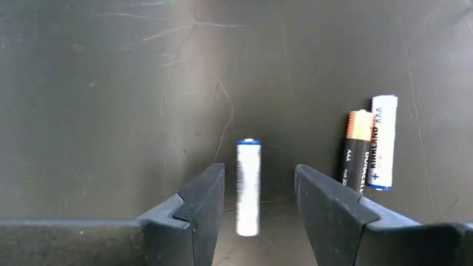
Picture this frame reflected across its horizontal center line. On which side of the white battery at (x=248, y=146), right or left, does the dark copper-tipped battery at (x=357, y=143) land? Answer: right
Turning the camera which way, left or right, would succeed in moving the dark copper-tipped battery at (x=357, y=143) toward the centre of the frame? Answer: right
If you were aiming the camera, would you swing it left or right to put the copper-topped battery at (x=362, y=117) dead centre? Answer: right
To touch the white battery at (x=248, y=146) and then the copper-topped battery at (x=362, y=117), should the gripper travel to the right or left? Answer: right
